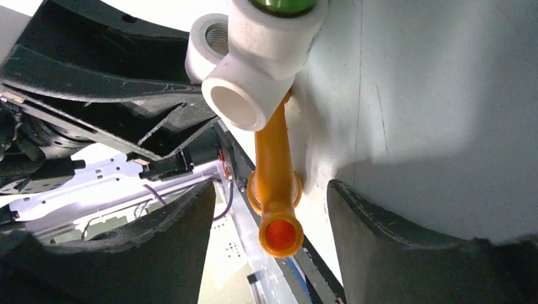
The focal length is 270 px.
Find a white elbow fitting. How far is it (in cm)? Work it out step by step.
Position in the image: (249, 82)
Opposite edges: (228, 40), (299, 70)
Span in the image = sqrt((299 - 228)^2 + (70 - 40)^2) = 77 px
True span: about 3.2 cm
Distance from the camera = focal length * true span / span in the image = 270 * 3.2 / 77 = 11.2 cm
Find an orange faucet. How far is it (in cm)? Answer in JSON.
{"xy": [273, 186], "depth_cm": 14.5}
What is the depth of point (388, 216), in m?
0.091
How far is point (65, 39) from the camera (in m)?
0.165
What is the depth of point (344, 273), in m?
0.113
